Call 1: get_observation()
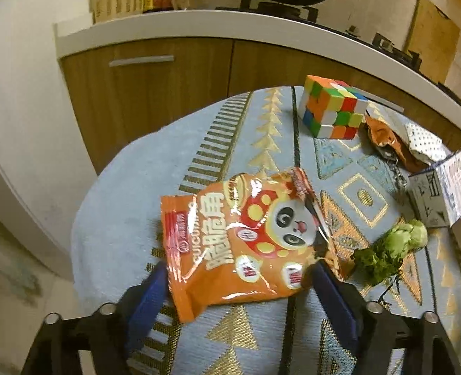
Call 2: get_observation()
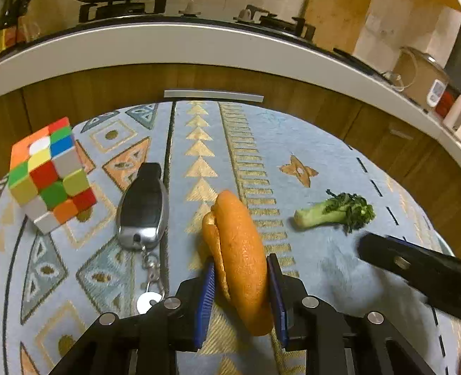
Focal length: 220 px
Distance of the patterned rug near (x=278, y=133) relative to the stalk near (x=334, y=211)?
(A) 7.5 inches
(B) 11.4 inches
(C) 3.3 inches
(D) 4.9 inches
D

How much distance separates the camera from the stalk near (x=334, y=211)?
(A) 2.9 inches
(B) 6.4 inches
B

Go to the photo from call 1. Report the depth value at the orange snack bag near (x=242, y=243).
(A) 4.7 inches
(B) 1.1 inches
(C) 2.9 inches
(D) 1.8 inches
A

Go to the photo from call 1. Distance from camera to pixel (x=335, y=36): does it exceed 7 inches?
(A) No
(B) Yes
B

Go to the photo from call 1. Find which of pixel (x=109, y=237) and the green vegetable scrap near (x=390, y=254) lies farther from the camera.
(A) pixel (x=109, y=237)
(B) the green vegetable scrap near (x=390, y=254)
A

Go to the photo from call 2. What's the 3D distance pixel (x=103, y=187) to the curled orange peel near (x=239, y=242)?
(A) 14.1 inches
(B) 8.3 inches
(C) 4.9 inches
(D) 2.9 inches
C

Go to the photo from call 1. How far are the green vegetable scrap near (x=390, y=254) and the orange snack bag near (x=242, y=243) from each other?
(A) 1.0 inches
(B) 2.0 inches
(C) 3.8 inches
C

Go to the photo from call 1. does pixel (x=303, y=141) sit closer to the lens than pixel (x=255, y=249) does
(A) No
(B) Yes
A

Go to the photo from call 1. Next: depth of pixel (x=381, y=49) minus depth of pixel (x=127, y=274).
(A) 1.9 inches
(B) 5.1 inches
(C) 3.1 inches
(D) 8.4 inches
D

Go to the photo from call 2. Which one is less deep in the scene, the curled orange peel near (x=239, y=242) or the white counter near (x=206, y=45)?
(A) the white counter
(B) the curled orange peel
B

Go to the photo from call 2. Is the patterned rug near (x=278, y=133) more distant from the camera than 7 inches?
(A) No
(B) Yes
B

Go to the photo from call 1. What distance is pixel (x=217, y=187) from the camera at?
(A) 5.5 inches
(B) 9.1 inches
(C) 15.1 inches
A

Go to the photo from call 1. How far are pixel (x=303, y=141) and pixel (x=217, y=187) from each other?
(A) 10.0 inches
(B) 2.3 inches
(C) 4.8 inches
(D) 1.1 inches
C

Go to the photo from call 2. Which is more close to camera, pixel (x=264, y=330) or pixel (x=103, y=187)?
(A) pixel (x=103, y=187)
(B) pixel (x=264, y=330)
B

